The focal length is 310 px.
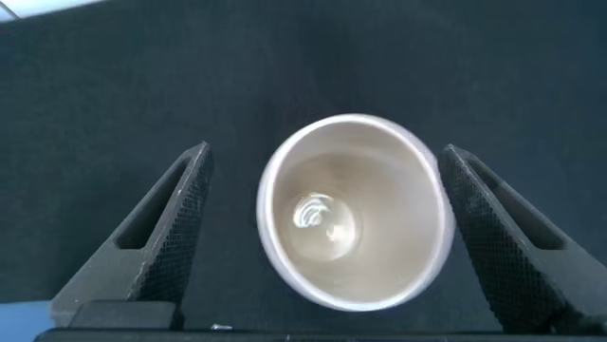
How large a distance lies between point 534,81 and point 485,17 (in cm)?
7.1

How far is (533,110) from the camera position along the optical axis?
248 millimetres

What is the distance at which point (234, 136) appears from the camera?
227 millimetres

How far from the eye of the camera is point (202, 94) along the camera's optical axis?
23.4 cm

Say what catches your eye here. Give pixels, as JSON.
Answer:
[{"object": "cup", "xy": [352, 213]}]

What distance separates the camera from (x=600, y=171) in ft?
0.774

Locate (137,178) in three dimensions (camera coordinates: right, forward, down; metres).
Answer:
(-0.111, 0.212, 0.006)

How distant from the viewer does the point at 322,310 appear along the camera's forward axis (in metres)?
0.197

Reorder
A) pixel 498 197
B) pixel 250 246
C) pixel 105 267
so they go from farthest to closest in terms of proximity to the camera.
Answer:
pixel 250 246 → pixel 498 197 → pixel 105 267

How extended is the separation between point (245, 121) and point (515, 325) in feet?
0.641

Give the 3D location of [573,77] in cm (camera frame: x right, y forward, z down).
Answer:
(23.5, 25.9, -7.9)

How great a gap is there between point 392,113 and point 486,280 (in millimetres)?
169

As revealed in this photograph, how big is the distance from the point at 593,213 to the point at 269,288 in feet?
0.800

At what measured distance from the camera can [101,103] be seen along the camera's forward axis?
22.6 cm

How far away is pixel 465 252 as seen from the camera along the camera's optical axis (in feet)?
0.700

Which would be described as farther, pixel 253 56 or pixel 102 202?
pixel 253 56

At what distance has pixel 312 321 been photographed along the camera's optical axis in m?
0.195

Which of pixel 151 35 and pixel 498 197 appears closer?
pixel 498 197
